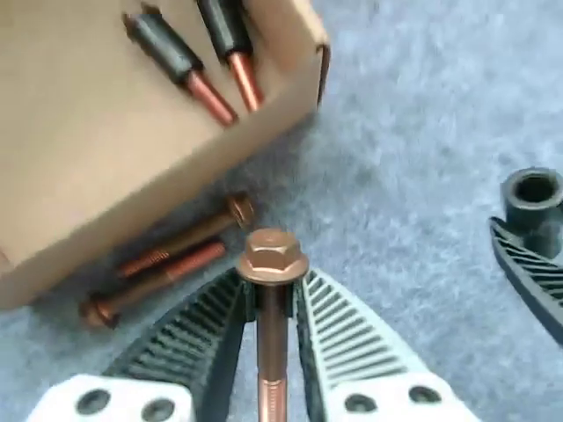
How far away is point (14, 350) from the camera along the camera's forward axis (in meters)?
0.199

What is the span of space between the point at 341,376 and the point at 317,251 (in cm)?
11.8

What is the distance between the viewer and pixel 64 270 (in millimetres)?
180

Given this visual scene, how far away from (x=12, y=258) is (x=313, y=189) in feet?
0.511

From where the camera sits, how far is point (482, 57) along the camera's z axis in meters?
0.195

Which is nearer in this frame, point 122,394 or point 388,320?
point 122,394

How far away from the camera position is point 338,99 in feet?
0.650

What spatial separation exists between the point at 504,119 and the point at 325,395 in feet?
0.574

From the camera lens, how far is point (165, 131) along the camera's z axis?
0.201m

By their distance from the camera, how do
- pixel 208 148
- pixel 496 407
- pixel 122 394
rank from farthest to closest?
pixel 496 407 → pixel 208 148 → pixel 122 394

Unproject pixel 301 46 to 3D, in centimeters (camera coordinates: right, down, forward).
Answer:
(0.8, -6.2, 15.1)

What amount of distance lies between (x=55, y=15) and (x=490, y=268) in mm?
253

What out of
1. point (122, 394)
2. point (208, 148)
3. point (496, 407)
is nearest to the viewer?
point (122, 394)

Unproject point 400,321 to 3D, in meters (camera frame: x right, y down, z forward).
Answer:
(0.058, 0.053, 0.192)

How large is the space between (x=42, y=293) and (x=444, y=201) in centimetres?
20.2

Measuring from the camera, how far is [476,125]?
0.194m

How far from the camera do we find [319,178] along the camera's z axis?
197 mm

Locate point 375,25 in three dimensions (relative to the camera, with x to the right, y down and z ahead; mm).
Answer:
(47, -92, 198)

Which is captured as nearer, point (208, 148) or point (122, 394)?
point (122, 394)

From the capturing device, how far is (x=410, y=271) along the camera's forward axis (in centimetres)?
19.3

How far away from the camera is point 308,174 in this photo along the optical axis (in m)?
0.198

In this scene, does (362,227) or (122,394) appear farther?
(362,227)

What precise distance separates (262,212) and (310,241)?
0.092 ft
